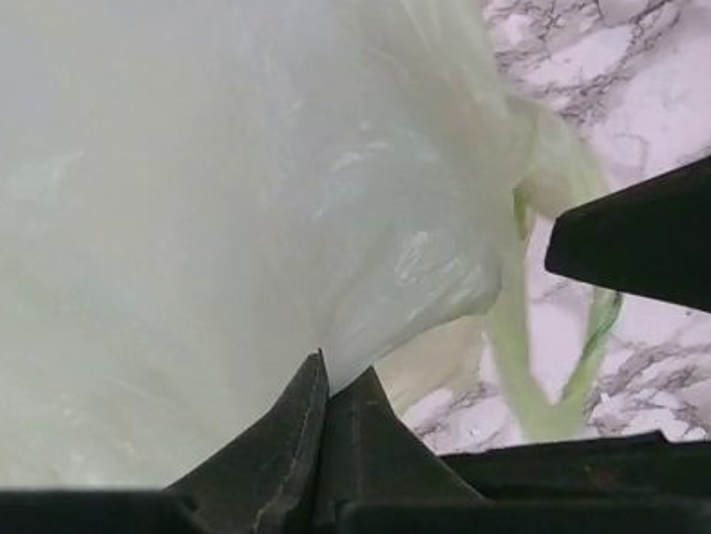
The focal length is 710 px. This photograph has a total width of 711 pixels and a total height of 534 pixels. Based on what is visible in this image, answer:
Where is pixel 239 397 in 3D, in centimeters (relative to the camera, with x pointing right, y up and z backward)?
(-3.1, -3.5, -19.3)

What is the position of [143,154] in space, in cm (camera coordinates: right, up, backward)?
(-6.1, 3.2, -20.7)

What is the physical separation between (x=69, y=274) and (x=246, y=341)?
0.06 m

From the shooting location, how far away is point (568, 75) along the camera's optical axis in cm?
43.5

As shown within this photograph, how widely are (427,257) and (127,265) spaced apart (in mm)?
90

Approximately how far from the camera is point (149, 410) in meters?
0.20

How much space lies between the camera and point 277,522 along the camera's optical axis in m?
0.06

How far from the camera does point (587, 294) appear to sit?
1.512 feet

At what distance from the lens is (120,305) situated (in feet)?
0.67

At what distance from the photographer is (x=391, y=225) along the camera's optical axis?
174mm

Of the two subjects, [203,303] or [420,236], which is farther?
[203,303]

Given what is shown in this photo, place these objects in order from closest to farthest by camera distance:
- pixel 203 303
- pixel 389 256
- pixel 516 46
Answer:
1. pixel 389 256
2. pixel 203 303
3. pixel 516 46

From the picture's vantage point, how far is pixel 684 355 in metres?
0.48

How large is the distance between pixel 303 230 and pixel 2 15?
0.12 meters

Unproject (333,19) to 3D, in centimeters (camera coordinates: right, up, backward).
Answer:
(-0.6, 6.7, -19.2)

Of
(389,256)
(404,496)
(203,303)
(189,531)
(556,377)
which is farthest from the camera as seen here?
(556,377)

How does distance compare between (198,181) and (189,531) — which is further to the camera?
(198,181)

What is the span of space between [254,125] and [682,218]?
11.3 centimetres

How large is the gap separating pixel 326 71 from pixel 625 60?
31.4 cm

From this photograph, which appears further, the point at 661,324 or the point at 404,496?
the point at 661,324

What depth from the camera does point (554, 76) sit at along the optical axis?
433 mm

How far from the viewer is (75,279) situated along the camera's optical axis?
20.6 centimetres

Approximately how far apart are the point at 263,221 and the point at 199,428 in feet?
0.20
